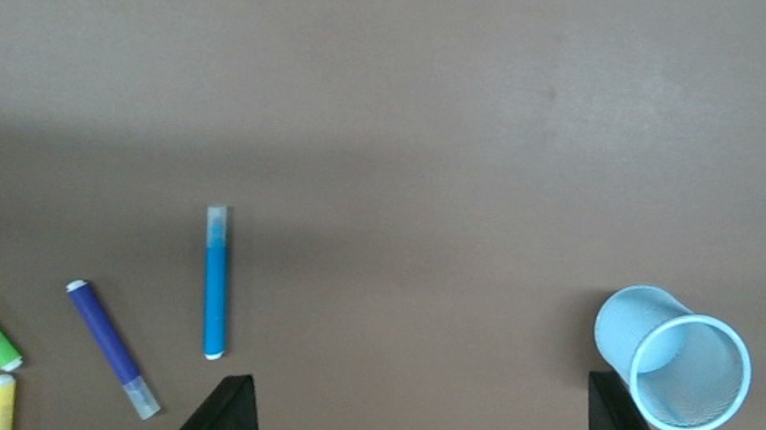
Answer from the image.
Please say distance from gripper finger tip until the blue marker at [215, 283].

14.5 in

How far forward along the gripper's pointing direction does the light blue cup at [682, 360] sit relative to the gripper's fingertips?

12.1 in

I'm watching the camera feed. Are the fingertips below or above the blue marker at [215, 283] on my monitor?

Below

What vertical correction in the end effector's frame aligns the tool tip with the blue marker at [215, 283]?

Down: 2.6 in

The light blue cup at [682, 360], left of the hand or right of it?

Right

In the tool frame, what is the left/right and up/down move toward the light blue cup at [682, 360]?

Right: 8.1 in and down: 5.4 in

